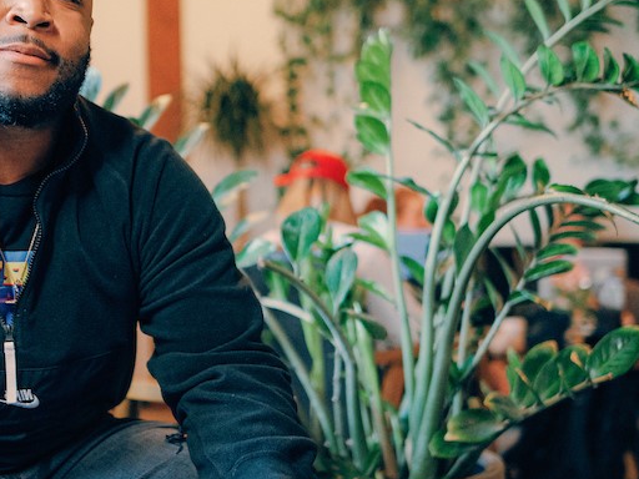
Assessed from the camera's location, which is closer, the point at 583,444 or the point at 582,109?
the point at 583,444

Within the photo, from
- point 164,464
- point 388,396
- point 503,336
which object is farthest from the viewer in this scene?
point 503,336

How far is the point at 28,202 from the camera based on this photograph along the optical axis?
51.3 inches

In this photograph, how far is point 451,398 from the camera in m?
1.69

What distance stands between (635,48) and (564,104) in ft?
1.48

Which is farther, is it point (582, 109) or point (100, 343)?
point (582, 109)

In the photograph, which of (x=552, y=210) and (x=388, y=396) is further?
(x=388, y=396)

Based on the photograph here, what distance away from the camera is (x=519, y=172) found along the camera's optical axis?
5.42 ft

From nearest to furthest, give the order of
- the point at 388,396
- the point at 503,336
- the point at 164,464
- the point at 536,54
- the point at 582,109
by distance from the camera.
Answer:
1. the point at 164,464
2. the point at 536,54
3. the point at 388,396
4. the point at 503,336
5. the point at 582,109

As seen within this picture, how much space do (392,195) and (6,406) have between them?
0.79 metres

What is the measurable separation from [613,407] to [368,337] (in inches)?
82.6

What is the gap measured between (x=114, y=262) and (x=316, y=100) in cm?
429

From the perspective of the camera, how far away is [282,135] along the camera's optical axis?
17.9 feet

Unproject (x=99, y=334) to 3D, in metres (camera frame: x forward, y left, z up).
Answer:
(1.28, 0.28, -0.12)

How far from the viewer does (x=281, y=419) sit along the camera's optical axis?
3.89 ft

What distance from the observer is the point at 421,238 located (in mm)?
3112

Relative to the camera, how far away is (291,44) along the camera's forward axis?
18.0ft

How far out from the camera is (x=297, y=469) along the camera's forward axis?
1154 millimetres

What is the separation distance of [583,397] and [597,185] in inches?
82.0

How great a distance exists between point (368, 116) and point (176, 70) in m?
4.04

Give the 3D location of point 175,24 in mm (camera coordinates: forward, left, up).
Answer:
(5540, 799, 1191)

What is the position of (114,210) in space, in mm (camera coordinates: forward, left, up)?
(1303, 268, 38)

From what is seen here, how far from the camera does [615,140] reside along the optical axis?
17.9 ft
